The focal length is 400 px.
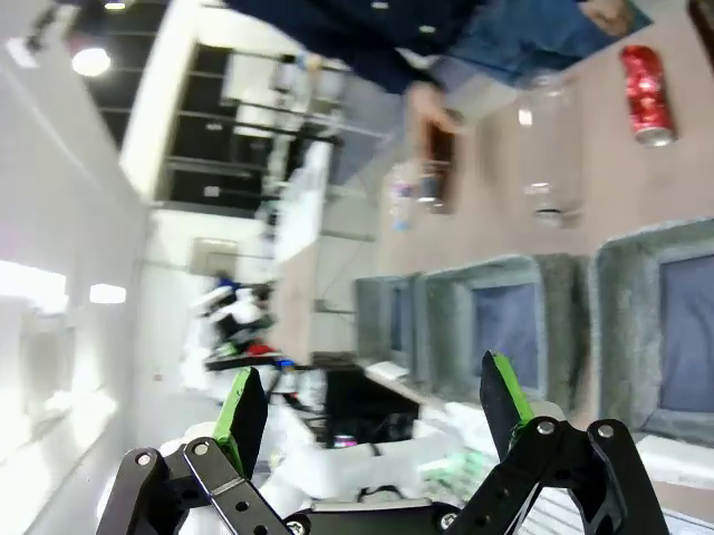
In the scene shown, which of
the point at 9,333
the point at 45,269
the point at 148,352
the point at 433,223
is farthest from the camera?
the point at 148,352

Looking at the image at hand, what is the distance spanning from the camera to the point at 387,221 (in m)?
1.16

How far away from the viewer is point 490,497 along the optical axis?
0.07 m

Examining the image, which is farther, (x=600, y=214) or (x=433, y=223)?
(x=433, y=223)

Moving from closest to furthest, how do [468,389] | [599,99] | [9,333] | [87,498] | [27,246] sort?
[599,99] → [468,389] → [9,333] → [27,246] → [87,498]

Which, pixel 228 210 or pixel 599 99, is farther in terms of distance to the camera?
pixel 228 210

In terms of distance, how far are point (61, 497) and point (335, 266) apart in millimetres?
2883

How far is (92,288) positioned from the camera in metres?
3.25

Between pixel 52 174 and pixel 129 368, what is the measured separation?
294.4cm

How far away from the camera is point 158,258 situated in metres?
5.01

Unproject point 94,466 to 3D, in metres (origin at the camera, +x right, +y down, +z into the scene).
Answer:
(-2.539, 1.843, 3.040)

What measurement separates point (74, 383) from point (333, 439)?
2.36 meters

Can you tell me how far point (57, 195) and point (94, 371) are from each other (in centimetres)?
177.7

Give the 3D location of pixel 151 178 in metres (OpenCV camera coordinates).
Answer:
(-2.367, -1.108, 4.178)

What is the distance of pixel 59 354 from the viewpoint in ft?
8.39

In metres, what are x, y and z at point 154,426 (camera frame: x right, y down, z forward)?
(-2.732, 2.031, 4.758)

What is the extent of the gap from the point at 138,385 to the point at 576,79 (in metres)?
5.61

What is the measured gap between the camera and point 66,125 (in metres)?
2.37

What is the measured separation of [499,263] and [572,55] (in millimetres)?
476

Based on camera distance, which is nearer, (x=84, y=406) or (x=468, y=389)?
(x=468, y=389)

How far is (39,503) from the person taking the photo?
1.88m

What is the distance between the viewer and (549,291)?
0.45 m

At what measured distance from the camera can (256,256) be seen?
545.2 centimetres
